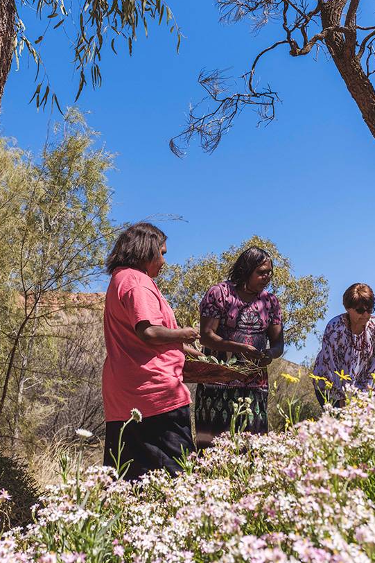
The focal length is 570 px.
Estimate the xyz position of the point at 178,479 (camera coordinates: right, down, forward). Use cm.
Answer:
(-3, 57, 163)

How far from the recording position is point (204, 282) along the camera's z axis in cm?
1602

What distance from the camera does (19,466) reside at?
4851 mm

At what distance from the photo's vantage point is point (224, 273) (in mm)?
16305

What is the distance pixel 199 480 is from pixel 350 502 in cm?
61

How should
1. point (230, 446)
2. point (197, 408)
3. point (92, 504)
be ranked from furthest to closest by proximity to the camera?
point (197, 408)
point (230, 446)
point (92, 504)

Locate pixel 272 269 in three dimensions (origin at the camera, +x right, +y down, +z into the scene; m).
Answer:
(0.54, -0.08, 3.65)

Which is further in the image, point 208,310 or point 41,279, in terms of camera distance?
point 41,279

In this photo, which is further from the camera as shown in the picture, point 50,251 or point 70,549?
point 50,251

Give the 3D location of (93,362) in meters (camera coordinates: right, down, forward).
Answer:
(-1.57, 1.37, 9.56)

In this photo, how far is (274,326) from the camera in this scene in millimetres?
3677

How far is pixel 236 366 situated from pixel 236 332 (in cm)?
40

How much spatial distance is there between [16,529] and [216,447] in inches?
26.8

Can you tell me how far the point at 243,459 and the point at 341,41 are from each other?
674 centimetres

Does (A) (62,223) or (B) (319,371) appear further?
(A) (62,223)

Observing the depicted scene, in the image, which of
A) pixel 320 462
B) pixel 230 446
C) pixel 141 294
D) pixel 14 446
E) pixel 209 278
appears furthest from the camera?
pixel 209 278

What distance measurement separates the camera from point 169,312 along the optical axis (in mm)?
2896

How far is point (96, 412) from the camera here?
9238mm

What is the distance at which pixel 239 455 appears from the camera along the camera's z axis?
5.68ft

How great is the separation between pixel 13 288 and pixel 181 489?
6.49 meters

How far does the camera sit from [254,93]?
7598 millimetres

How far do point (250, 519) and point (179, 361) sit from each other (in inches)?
61.2

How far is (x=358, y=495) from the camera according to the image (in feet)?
3.80
